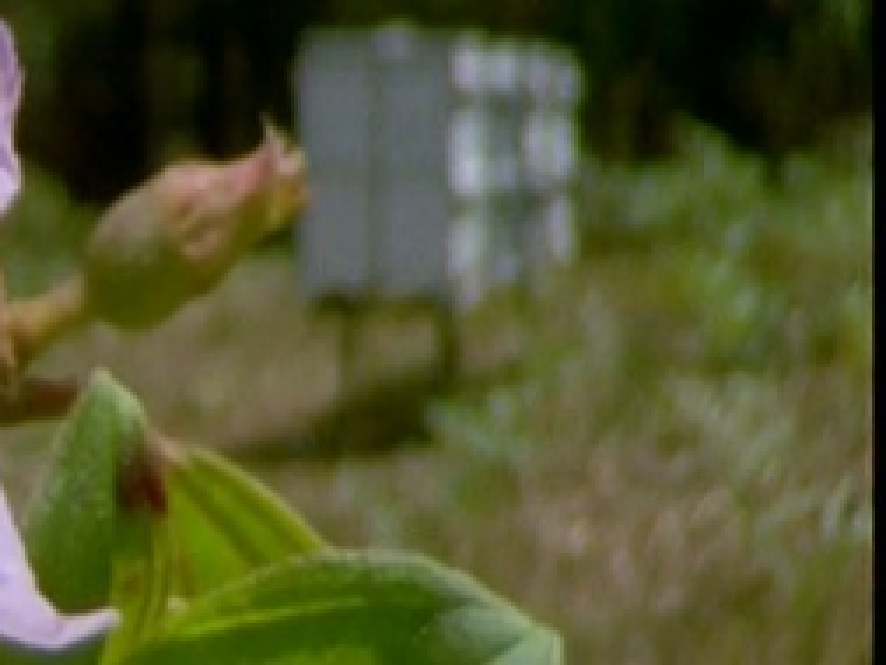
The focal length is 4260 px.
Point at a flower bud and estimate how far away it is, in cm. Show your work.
Pixel: (187, 232)
Opposite edges: (85, 299), (299, 152)
Span in the image = sqrt((299 - 85)**2 + (299 - 152)**2) = 260 px
Physical span ~ 1.6 cm
Distance = focal length * physical span / span in the image = 4260 * 1.6 / 260 = 26.2 cm
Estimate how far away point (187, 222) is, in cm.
26.5
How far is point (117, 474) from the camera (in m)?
0.239
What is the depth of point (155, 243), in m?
0.265
